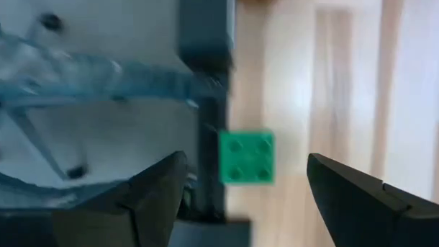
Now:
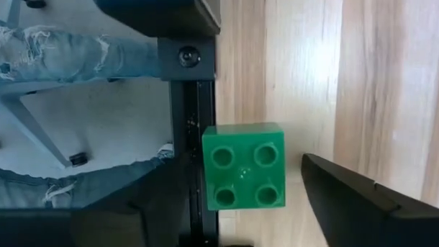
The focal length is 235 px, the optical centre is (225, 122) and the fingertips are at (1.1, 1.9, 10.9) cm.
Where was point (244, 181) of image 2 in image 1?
[247, 164]
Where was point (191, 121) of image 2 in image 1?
[210, 124]
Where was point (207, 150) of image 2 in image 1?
[224, 142]
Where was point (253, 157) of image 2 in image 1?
[254, 148]
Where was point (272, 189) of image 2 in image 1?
[266, 171]
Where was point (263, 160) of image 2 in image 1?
[260, 151]
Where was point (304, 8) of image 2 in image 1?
[289, 53]
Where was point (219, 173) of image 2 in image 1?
[231, 157]
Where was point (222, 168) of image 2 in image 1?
[233, 153]
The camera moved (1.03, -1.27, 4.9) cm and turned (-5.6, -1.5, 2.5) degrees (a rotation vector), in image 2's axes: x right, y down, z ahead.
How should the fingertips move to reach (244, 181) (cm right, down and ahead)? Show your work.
In image 1: (247, 164)
Lens distortion: small
Without the rotation = (247, 164) rotated by (5.6, 1.5, -2.5) degrees = (254, 140)
Shift in y = 140 - 181 = -41 px
Pixels from centre = 140 - 122 = 18 px
Depth = (focal length * move down - pixels from centre * move ahead) / shift = (235 * (-1.27) - 18 * 4.9) / (-41) = (-298.45 - 88.2) / (-41) = -386.65 / (-41) = 9.4 cm
Right of the camera = (x - centre x) * depth / focal length = (244 - 225) * 9.4 / 235 = 0.8 cm
Down from the camera = (y - centre y) * depth / focal length = (181 - 122) * 9.4 / 235 = 2.4 cm
Offset = (right, down, depth) - fingertips = (0.8, 2.4, 9.4) - (1.1, 1.9, 10.9) = (-0.3, 0.5, -1.5) cm
Between the fingers? yes
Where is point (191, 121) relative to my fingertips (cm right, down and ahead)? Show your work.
In image 1: (210, 124)
Lens distortion: small
Without the rotation = (210, 124) rotated by (5.6, 1.5, -2.5) degrees = (216, 102)
Shift in x = 216 - 191 = 25 px
Pixels from centre = 216 - 225 = -9 px
Depth = (focal length * move right - pixels from centre * move ahead) / shift = (235 * 1.03 - (-9) * 4.9) / 25 = (242.05 - (-44.1)) / 25 = 286.15 / 25 = 11.4 cm
Right of the camera = (x - centre x) * depth / focal length = (191 - 225) * 11.4 / 235 = -1.6 cm
Down from the camera = (y - centre y) * depth / focal length = (121 - 122) * 11.4 / 235 = 0.0 cm
Offset = (right, down, depth) - fingertips = (-1.6, 0.0, 11.4) - (1.1, 1.9, 10.9) = (-2.7, -1.9, 0.5) cm
Between the fingers? maybe
